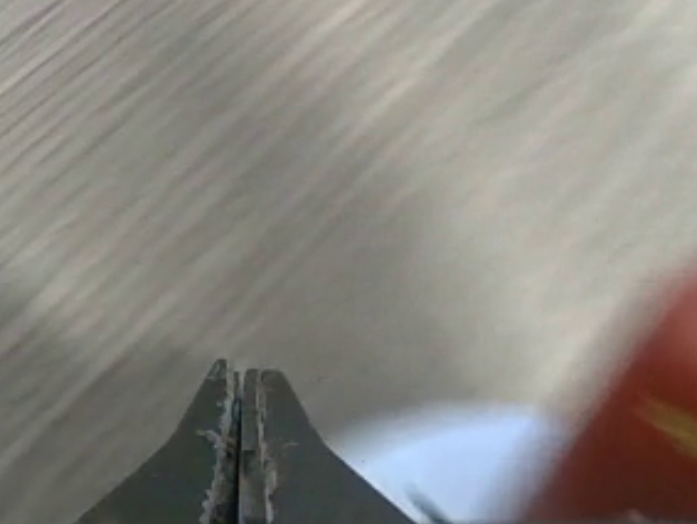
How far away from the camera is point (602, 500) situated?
0.348 feet

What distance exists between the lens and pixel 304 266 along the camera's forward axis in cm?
17.9

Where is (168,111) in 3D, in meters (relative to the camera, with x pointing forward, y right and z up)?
(0.170, -0.032, 0.027)

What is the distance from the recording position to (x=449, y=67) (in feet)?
0.67

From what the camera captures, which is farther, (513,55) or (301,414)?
(513,55)

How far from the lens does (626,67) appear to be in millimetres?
228

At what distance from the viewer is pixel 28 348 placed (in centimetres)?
15.2

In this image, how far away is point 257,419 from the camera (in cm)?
11.8

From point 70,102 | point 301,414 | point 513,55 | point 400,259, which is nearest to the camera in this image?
point 301,414

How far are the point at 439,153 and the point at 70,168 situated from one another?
0.08 meters

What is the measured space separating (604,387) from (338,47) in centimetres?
10.6

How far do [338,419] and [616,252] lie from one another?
7.9 centimetres

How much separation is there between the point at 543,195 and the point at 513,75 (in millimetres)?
27

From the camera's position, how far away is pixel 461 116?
0.20m

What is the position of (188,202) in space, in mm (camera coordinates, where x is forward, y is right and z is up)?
(170, -28, 10)

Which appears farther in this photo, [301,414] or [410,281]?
[410,281]

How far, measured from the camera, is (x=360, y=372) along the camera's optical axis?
18.2 centimetres

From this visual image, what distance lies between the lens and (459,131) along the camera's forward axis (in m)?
0.20

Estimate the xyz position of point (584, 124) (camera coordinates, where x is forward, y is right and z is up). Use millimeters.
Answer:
(219, 52, 31)

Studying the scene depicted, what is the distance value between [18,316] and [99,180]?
2.7 cm

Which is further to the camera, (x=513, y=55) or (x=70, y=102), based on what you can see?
(x=513, y=55)

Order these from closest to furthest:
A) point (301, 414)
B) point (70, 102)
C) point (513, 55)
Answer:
point (301, 414)
point (70, 102)
point (513, 55)

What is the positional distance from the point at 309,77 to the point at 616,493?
10.7 centimetres
